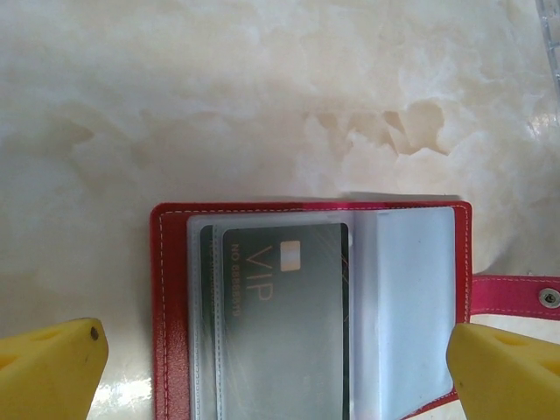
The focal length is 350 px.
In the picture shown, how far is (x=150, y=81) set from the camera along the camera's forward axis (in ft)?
0.383

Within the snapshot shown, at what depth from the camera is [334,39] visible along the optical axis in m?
0.147

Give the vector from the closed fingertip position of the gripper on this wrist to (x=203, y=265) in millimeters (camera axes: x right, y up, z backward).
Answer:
(-24, 17, -21)

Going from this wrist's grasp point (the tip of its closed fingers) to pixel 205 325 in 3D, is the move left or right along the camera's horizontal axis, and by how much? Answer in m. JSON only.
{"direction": "left", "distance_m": 0.024}

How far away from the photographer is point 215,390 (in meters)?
0.118

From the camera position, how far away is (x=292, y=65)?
0.139m

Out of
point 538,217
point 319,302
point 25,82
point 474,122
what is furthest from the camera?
point 538,217

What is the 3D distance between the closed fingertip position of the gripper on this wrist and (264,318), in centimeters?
3.1

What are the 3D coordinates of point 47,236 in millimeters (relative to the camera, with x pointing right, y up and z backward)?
(-70, -7, -105)

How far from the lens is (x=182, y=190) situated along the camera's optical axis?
12.2 cm

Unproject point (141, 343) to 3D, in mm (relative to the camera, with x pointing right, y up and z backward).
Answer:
(-46, -45, -118)

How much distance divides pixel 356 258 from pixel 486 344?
6.8 cm

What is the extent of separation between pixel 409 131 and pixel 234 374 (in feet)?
0.436

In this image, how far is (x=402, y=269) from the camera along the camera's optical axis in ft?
0.513

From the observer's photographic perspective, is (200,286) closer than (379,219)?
Yes

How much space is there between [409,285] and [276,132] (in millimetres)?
92

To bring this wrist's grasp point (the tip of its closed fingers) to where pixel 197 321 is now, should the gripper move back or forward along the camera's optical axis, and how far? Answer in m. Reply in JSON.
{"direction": "forward", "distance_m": 0.021}

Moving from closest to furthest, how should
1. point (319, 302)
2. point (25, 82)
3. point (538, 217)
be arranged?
1. point (25, 82)
2. point (319, 302)
3. point (538, 217)

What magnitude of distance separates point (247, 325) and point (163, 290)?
31 millimetres

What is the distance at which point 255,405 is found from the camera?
124 mm

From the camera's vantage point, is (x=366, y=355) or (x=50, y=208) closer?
(x=50, y=208)

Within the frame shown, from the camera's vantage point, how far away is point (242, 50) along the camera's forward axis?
0.428 ft

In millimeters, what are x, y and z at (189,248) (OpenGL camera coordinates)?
(-28, -12, -114)

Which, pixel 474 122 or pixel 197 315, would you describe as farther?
pixel 474 122

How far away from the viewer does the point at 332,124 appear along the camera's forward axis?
0.485ft

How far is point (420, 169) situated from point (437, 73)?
50 mm

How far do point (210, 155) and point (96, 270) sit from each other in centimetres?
5.5
